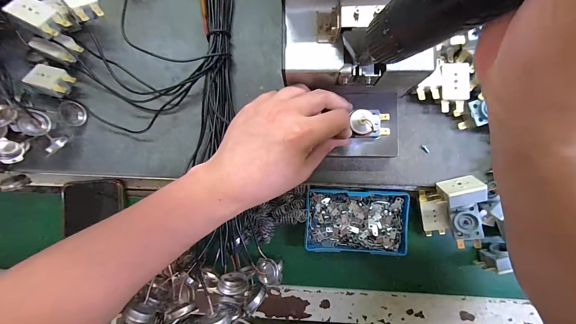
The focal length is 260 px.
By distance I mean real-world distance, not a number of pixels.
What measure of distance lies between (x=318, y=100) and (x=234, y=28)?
163mm

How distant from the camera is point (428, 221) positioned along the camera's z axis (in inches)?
11.75

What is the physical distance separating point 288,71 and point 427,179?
0.638ft

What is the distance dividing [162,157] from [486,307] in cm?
41.9

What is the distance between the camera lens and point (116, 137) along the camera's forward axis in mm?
303

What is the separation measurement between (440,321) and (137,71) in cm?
46.4

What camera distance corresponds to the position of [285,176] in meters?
0.210

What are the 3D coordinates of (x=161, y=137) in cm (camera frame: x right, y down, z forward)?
(-14.7, -2.8, 30.2)

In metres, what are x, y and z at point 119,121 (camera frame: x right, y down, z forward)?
(-0.198, -0.047, 0.306)

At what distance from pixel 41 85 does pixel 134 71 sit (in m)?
0.097

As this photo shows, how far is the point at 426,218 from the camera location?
0.298m

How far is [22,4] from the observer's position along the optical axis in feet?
0.862

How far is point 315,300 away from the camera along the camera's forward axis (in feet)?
1.039

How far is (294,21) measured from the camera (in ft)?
0.731

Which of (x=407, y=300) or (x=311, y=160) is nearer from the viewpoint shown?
(x=311, y=160)

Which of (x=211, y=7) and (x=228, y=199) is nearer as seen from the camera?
(x=228, y=199)

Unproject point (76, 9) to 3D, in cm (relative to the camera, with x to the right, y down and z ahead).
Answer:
(-21.6, -15.6, 26.6)

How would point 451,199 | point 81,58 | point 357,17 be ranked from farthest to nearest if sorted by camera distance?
1. point 81,58
2. point 451,199
3. point 357,17

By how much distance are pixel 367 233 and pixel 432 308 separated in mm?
119

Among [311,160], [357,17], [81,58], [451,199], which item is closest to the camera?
[357,17]

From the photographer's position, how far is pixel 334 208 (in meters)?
0.313

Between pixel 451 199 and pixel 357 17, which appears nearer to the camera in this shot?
pixel 357 17

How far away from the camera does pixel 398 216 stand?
304 mm
